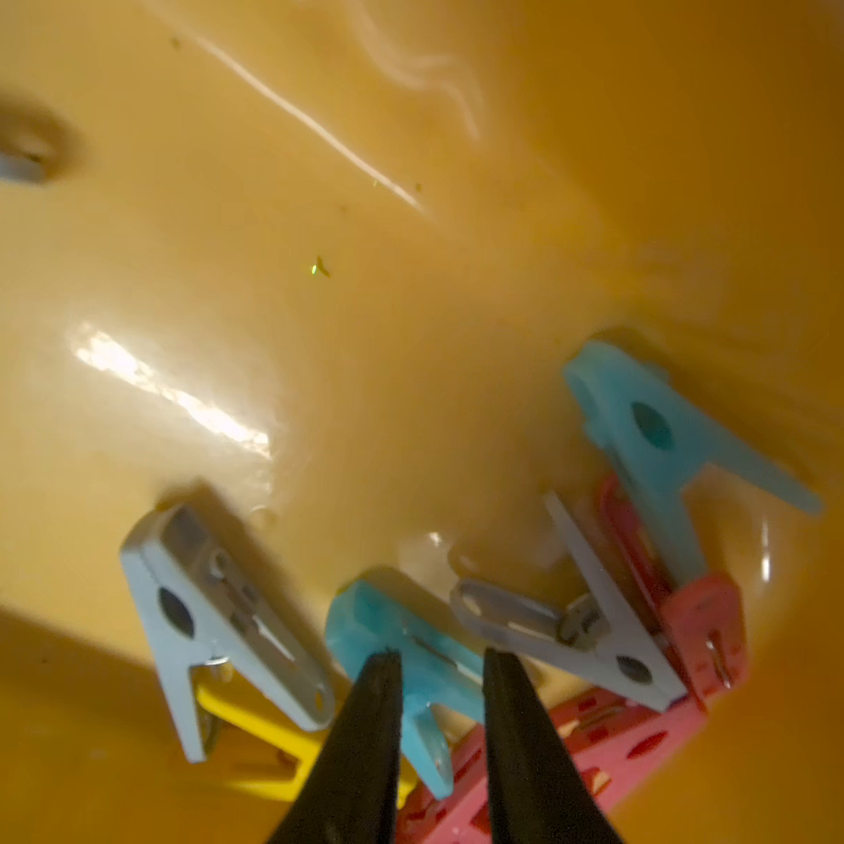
What's the fingertip-to-target distance if the target is the red clothespin at pixel (697, 610) in millimetres?
Answer: 52mm.
Along the direction of approach, how far does the teal clothespin at pixel (369, 625) lie ahead of the tips in millimetres?
Answer: 7mm.
Could you estimate how far the grey clothespin at pixel (209, 619) is from the fingertips of the gripper in millimetres?
Answer: 47mm.
For the next grasp on the teal clothespin at pixel (369, 625), shift left or shift right?
Answer: Left.
